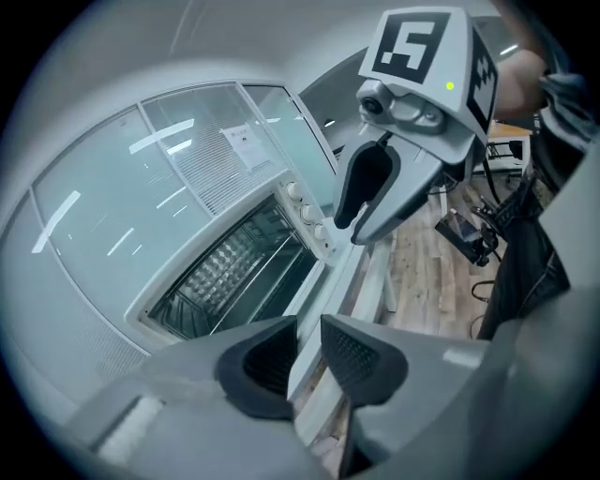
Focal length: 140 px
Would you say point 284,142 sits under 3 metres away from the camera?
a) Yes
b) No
a)
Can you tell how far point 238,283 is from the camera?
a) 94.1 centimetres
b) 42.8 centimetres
b)
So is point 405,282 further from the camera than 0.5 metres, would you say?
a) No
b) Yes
b)
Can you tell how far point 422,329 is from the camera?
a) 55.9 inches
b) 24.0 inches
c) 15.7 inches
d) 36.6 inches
b)
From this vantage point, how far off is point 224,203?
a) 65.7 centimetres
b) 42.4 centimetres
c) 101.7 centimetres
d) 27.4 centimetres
c)
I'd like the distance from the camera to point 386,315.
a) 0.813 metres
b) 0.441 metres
a)
